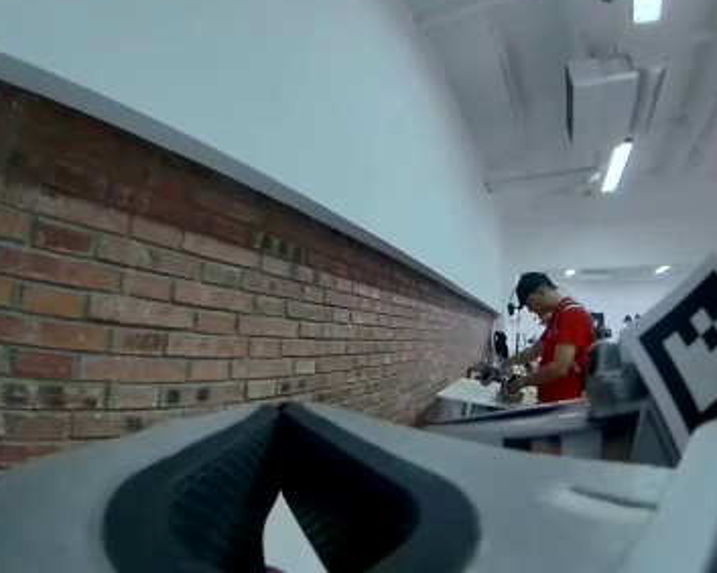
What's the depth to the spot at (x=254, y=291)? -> 30.7 in
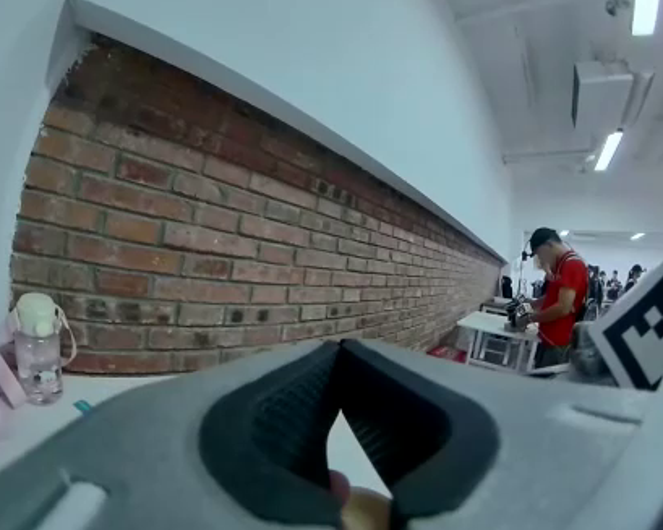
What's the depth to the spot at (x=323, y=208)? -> 30.6 in
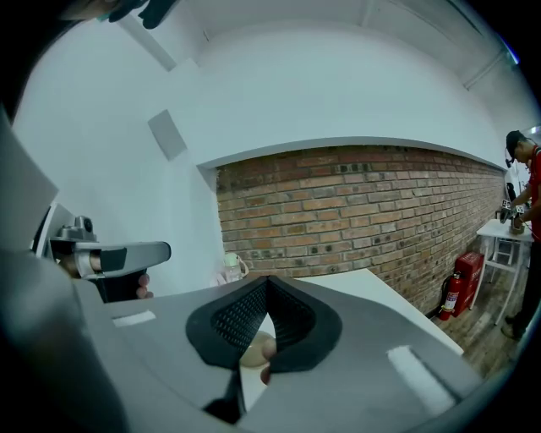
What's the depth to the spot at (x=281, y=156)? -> 25.7 in
